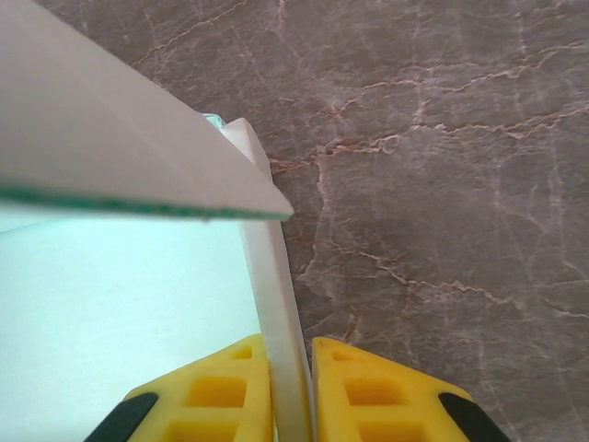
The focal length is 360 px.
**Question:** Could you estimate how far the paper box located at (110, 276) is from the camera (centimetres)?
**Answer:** 12.8 cm

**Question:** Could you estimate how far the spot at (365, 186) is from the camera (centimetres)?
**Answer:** 11.7 cm

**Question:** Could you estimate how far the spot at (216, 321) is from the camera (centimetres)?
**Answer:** 11.7 cm

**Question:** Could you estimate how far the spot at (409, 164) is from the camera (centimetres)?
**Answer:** 11.5 cm

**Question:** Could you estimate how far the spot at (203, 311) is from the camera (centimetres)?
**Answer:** 11.8 cm

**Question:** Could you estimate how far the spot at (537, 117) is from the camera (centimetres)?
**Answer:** 10.9 cm

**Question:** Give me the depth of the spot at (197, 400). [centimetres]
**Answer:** 6.9 cm

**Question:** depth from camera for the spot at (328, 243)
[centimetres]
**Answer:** 11.8 cm

